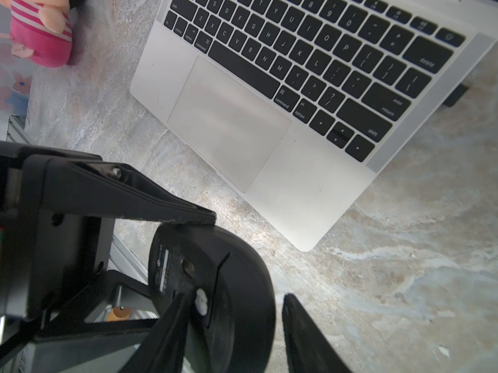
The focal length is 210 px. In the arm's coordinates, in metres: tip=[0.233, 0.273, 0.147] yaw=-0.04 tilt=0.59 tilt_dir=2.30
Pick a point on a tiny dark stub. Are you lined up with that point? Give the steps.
Tiny dark stub: pixel (454, 95)
Where the gripper would land: (239, 305)
Error right in the picture ≈ 0.119 m
Error up in the picture ≈ 0.114 m
Picture right, in the arm's axes = (cos(yaw), sin(yaw)) = (cos(-0.04), sin(-0.04)) = (0.999, -0.040)
Picture up, in the arm's axes = (-sin(yaw), cos(yaw)) = (0.040, 0.999)
Move = error right * picture right + error up * picture up = 0.119 * (0.999, -0.040) + 0.114 * (0.040, 0.999) = (0.123, 0.109) m
Target = tip + move = (0.233, 0.273) + (0.123, 0.109) = (0.356, 0.382) m
Distance to move = sqrt(0.123^2 + 0.109^2) = 0.164 m
Lined up (within 0.02 m)? 0.164 >= 0.02, so no
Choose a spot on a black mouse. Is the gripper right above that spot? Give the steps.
Black mouse: pixel (237, 274)
Where the gripper would land: (239, 305)
Error right in the picture ≈ 0.003 m
Error up in the picture ≈ 0.019 m
Picture right, in the arm's axes = (cos(yaw), sin(yaw)) = (cos(-0.04), sin(-0.04)) = (0.999, -0.040)
Picture up, in the arm's axes = (-sin(yaw), cos(yaw)) = (0.040, 0.999)
Move = error right * picture right + error up * picture up = 0.003 * (0.999, -0.040) + 0.019 * (0.040, 0.999) = (0.004, 0.019) m
Target = tip + move = (0.233, 0.273) + (0.004, 0.019) = (0.237, 0.292) m
Distance to move = sqrt(0.004^2 + 0.019^2) = 0.019 m
Lined up (within 0.02 m)? 0.019 < 0.02, so yes
